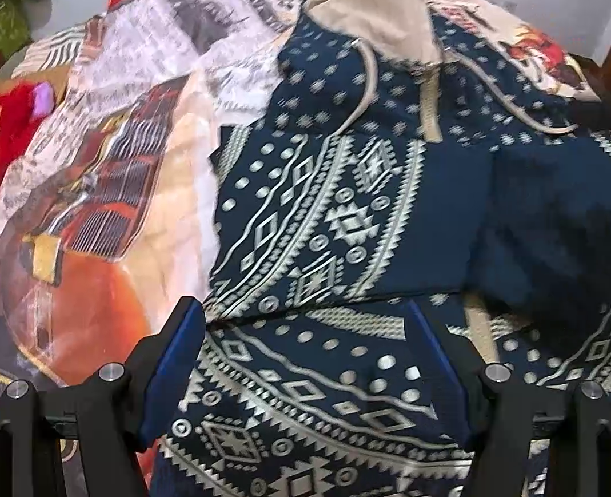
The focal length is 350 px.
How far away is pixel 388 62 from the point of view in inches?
11.40

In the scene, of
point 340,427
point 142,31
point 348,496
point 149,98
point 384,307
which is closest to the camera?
point 348,496

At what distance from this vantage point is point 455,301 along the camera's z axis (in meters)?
0.223

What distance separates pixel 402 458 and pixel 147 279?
0.736 feet

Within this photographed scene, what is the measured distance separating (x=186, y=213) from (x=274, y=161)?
3.64 inches

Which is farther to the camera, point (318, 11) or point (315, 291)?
point (318, 11)

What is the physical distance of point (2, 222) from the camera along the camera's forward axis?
208 mm

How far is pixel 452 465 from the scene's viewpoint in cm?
14.7

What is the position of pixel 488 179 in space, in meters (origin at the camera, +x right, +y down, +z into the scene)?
(0.158, -0.056, 0.269)

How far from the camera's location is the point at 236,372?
22.8cm

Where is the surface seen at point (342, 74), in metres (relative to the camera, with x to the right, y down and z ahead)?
(0.033, -0.154, 0.286)

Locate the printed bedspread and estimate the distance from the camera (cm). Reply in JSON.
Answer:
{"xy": [119, 119], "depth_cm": 32.0}

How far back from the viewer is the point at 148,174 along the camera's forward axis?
29.6cm

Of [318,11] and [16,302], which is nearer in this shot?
[16,302]

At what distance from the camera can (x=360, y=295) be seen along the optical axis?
24.0 cm

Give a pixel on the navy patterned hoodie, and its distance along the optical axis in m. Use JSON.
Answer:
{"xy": [349, 199], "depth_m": 0.277}

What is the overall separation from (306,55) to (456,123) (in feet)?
0.518

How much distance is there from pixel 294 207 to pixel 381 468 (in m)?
0.196

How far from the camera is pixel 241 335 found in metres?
0.248
